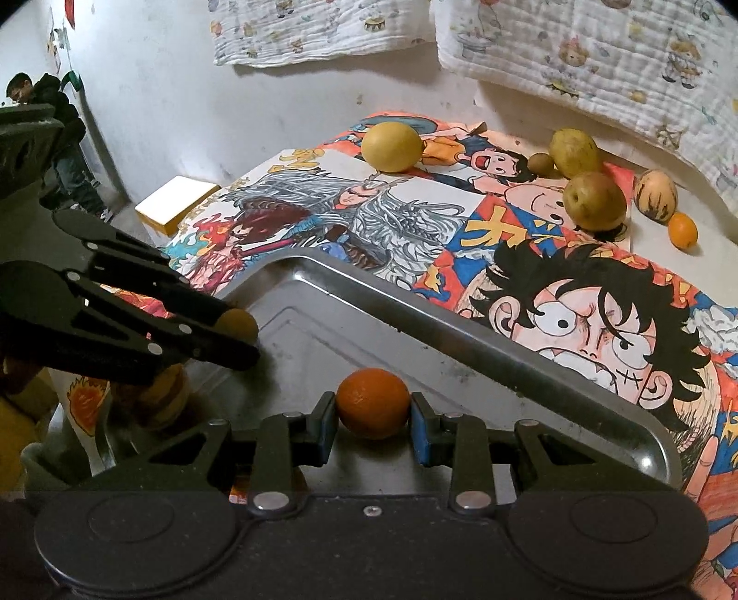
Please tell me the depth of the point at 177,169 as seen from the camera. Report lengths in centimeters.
108.0 cm
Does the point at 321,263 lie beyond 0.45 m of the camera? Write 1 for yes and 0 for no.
0
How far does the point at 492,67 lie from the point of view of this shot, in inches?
10.4 in
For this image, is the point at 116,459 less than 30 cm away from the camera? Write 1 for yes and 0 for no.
1
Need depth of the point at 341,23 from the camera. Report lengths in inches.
13.9 in
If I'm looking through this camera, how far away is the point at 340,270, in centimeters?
22.9 cm
